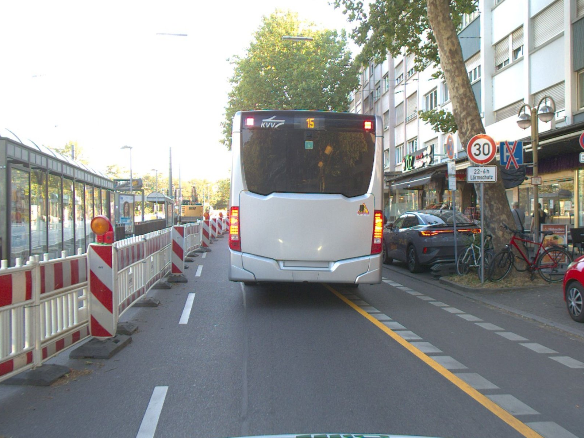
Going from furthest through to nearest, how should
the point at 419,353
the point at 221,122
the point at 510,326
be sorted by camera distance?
the point at 221,122 → the point at 510,326 → the point at 419,353

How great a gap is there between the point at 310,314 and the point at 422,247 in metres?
6.53

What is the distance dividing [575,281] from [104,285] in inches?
267

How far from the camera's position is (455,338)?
741cm

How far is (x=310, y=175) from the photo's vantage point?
921cm

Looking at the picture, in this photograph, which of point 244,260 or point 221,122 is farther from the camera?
point 221,122

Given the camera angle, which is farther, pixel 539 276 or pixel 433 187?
pixel 433 187

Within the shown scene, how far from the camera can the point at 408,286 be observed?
42.4 ft

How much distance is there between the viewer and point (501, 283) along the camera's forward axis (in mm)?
11937

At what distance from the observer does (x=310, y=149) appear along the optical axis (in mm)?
9176

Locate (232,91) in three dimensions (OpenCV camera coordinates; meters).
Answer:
(-5.50, -11.22, 54.59)

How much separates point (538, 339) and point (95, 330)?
5.40 metres

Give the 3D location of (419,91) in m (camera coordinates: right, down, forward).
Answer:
(8.07, -7.73, 37.06)

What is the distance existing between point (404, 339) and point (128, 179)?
29.9 meters

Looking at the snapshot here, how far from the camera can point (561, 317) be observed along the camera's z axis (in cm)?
886

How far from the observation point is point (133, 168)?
30049 millimetres

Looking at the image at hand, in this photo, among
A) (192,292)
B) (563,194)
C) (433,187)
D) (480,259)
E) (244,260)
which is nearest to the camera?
(244,260)

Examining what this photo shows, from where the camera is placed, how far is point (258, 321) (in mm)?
8632

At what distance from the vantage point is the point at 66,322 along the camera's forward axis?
617 centimetres

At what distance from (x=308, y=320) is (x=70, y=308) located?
354 centimetres

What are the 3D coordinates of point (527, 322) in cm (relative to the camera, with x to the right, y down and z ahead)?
(350, 146, 867)

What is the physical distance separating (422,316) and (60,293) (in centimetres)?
534

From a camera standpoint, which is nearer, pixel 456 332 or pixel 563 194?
pixel 456 332
